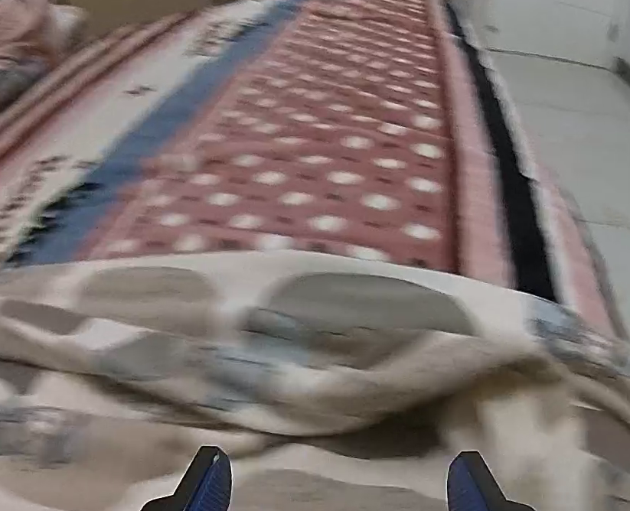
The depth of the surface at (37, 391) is 0.224 meters.
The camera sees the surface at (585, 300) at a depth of 0.255 meters.
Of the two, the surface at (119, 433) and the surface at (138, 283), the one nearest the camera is the surface at (119, 433).
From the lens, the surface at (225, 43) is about 0.776 meters away.
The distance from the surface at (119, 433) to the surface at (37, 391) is 0.075 meters.
